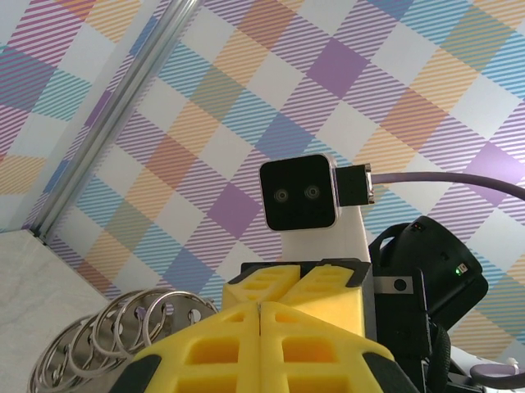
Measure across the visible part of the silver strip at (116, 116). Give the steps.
Actual size ≈ 5.0 cm
Opposite edges: (104, 109), (125, 122)
Apparent size = √((125 - 104)² + (122 - 109)²) = 25 px
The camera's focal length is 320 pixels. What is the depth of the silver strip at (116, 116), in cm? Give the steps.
Depth = focal length · actual size / apparent size = 320 · 5.0 / 25 = 64.0 cm
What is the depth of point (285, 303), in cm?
10.6
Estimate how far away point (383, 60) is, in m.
0.615
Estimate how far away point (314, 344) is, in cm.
7.2
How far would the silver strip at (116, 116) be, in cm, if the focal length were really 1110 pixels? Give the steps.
Depth = focal length · actual size / apparent size = 1110 · 5.0 / 25 = 222.0 cm
